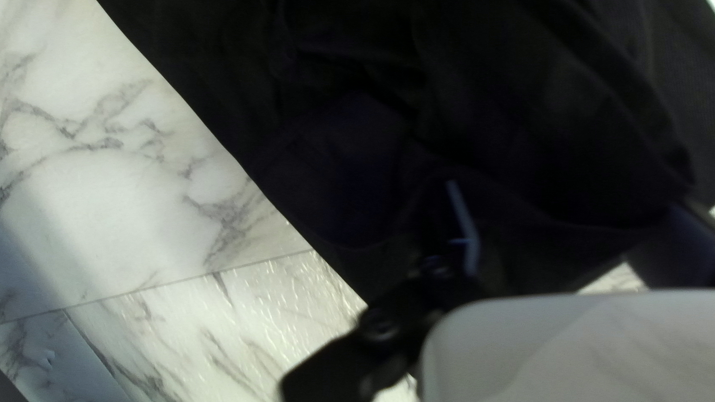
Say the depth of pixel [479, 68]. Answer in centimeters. 15.7
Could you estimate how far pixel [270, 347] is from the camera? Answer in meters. 0.305
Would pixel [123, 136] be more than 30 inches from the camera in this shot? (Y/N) N.
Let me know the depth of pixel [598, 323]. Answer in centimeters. 7.1
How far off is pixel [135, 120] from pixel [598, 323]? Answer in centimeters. 26.0
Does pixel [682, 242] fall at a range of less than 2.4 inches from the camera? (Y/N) N.
